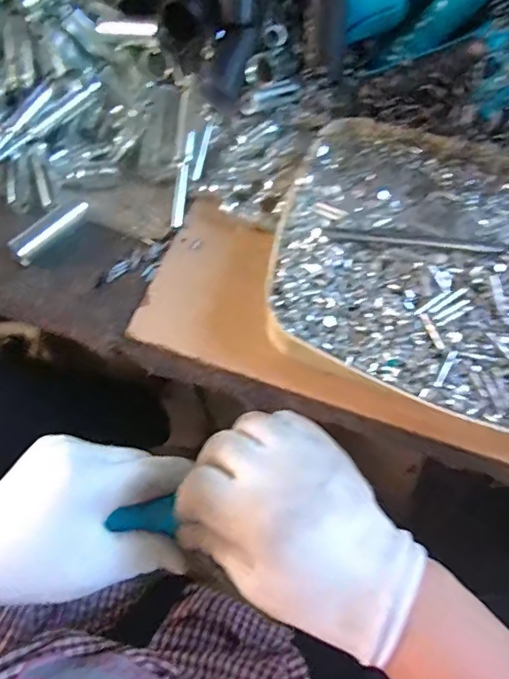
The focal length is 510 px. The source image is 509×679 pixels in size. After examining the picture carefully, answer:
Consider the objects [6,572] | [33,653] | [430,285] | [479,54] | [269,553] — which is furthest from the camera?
[479,54]

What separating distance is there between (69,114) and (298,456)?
413 mm

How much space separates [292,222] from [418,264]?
0.099 meters

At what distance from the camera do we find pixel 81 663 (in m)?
0.287

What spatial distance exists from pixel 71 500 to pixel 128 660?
11.6 cm

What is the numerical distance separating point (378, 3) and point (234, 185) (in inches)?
7.62

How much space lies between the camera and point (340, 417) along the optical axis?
1.287ft

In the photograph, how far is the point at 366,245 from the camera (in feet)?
1.219

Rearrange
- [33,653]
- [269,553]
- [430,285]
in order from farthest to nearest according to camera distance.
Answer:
[430,285] > [33,653] > [269,553]

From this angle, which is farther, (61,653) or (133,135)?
(133,135)

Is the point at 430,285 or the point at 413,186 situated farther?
the point at 413,186

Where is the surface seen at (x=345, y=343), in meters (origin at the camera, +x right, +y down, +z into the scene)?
(0.062, 0.002, 0.348)

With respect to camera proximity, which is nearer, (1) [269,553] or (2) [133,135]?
(1) [269,553]

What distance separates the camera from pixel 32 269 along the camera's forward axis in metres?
0.430

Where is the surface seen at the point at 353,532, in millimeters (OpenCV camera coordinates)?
(45, 88, 232)

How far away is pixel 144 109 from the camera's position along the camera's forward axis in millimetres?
476

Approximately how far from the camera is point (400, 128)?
16.61 inches

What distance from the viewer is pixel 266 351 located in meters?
0.399

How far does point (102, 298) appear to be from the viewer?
42.0 cm

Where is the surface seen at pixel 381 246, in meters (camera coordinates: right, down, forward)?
(0.092, -0.067, 0.371)

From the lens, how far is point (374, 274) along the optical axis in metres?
0.363

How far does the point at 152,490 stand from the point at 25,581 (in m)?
0.076

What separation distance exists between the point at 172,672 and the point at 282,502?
0.589 ft
